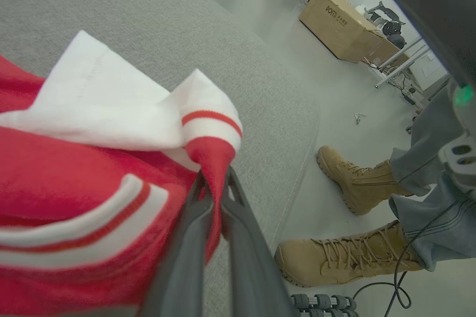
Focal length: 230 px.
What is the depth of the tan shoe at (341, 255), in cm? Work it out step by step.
Physical size ≈ 10.5 cm
Edges: (338, 238), (346, 282)
Size in pixels = √((346 - 338)² + (282 - 238)²) = 45 px
Depth = focal length · physical size / size in pixels = 230 · 10.5 / 45 = 53.7 cm
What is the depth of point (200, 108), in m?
0.097
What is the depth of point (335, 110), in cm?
130.5
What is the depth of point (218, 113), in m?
0.097
